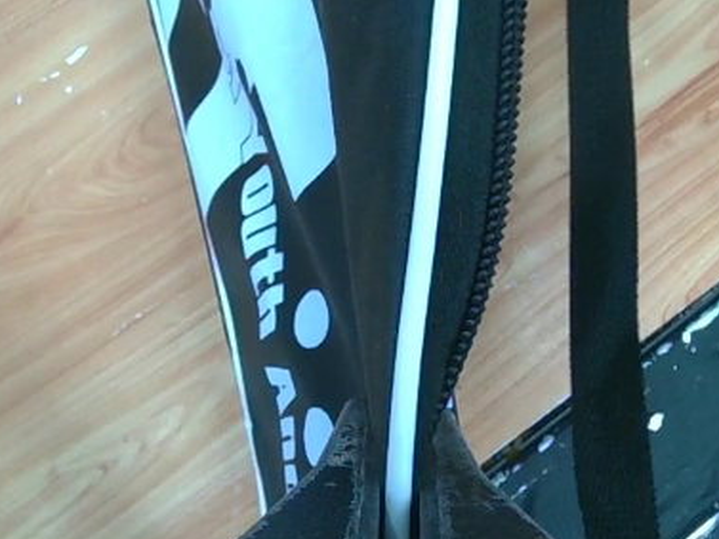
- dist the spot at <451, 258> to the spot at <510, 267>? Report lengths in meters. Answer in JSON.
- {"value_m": 0.202}
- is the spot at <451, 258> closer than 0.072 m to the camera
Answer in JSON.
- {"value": false}
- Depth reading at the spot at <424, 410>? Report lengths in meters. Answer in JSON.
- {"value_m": 0.111}
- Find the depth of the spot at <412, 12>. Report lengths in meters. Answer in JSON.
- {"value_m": 0.115}
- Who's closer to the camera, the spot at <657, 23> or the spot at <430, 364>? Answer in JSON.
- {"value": "spot at <430, 364>"}
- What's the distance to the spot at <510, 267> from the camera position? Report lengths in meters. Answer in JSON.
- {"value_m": 0.309}
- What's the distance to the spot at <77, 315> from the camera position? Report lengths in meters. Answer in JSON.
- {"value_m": 0.304}
